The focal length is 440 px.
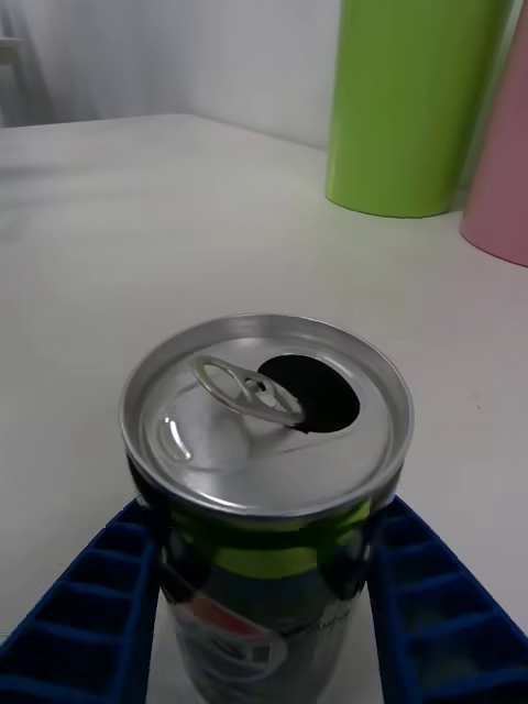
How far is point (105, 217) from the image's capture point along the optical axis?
43.9cm

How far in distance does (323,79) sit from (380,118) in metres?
0.305

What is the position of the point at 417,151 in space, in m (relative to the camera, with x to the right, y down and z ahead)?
(0.154, -0.199, 0.417)

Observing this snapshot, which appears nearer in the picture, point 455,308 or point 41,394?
point 41,394

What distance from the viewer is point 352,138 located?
1.427 ft

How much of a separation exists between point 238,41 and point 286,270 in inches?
24.52

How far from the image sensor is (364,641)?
13.9 centimetres

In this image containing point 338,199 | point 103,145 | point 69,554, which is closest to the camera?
point 69,554

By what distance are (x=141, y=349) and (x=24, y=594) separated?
5.65 inches

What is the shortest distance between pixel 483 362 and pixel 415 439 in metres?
0.087

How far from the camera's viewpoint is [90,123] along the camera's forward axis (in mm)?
852

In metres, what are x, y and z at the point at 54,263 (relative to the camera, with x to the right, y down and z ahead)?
(-0.168, -0.075, 0.352)

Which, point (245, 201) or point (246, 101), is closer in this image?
point (245, 201)

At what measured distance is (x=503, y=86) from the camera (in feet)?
1.137

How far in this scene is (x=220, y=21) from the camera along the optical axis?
75.9 centimetres

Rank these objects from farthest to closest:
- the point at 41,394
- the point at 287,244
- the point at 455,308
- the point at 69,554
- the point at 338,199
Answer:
the point at 338,199 → the point at 287,244 → the point at 455,308 → the point at 41,394 → the point at 69,554

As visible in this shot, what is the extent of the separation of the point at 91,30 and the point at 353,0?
1042mm

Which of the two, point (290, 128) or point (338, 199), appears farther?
point (290, 128)

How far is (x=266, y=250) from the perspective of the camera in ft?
1.255

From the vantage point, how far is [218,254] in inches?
14.69

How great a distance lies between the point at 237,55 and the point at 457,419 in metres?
0.796

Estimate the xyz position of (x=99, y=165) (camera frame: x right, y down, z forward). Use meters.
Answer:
(-0.224, -0.266, 0.601)

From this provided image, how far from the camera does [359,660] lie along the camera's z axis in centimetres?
13.5
